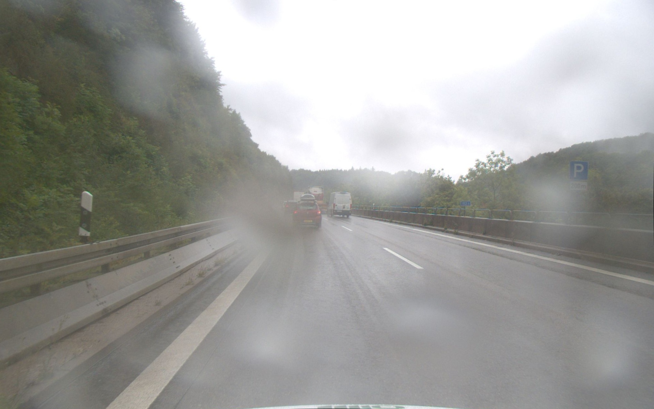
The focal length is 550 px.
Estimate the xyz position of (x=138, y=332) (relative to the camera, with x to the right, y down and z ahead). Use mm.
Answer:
(-2257, 1452, 6385)

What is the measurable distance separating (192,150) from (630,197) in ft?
92.9

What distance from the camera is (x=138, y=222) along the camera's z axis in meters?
14.8

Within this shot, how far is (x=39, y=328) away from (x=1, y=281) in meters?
0.60

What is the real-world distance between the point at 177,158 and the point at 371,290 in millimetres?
27783

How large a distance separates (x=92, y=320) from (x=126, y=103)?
91.5ft

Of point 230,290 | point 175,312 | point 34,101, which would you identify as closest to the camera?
point 175,312

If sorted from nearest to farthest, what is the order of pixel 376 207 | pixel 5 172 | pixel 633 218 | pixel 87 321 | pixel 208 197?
pixel 87 321
pixel 5 172
pixel 633 218
pixel 208 197
pixel 376 207

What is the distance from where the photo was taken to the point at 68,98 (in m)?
19.3

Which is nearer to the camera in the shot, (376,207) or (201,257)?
(201,257)

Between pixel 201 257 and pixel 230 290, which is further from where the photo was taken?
pixel 201 257

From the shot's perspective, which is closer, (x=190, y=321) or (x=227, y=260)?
(x=190, y=321)

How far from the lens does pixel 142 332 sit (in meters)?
6.42

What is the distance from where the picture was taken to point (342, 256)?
51.9ft

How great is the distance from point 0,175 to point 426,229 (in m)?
23.6

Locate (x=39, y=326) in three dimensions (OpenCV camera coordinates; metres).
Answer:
(-2.90, 1.18, 5.44)

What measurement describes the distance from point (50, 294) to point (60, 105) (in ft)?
47.8

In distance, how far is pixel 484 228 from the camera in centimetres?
2570

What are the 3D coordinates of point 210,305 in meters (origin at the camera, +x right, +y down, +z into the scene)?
(-1.79, 1.47, 8.11)

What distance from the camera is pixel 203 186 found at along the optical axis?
3686 cm

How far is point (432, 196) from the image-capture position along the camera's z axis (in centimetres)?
5729

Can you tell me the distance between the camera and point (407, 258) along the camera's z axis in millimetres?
15320

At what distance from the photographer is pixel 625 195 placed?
2715cm
